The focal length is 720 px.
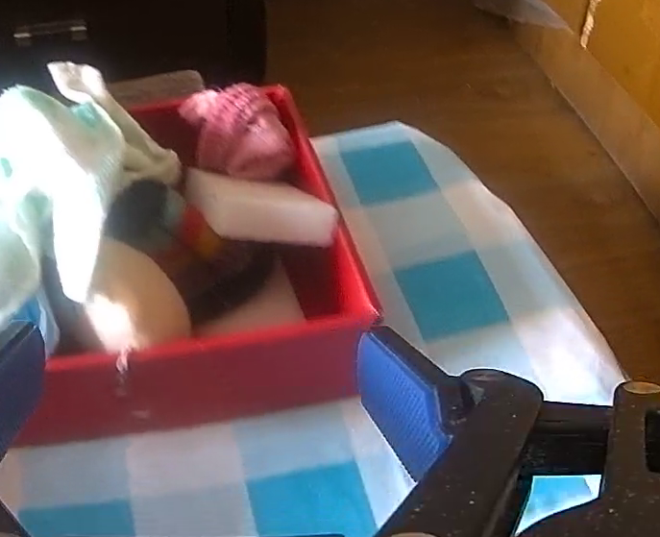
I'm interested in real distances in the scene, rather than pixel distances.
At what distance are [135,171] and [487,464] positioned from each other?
1.025 feet

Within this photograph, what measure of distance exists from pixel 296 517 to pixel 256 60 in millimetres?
698

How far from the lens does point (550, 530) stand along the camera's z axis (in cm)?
6.9

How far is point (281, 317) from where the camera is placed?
38.2cm

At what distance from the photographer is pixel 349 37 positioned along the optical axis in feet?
3.731

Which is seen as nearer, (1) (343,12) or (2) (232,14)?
(2) (232,14)

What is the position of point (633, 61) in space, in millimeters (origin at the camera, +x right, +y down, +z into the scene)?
(402, -252, 846)

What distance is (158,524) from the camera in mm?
320

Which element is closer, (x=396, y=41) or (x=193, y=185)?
(x=193, y=185)

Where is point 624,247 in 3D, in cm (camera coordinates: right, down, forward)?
(37.2, -1.7, 85.0)

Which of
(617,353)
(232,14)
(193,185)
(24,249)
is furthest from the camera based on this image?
(232,14)

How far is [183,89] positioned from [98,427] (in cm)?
33.6

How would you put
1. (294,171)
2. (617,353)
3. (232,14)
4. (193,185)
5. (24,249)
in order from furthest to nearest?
(232,14) > (617,353) > (294,171) > (193,185) > (24,249)

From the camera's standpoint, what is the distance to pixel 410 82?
41.64 inches

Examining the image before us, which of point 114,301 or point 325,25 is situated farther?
point 325,25

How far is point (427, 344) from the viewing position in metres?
0.400

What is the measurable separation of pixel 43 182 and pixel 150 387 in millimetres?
105

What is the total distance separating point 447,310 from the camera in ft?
1.366

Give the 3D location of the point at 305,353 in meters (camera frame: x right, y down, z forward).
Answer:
(-0.010, 0.039, 0.330)

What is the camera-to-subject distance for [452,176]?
492 millimetres

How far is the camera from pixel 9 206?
295mm

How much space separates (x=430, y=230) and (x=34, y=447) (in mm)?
271

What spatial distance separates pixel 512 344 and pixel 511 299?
33 millimetres
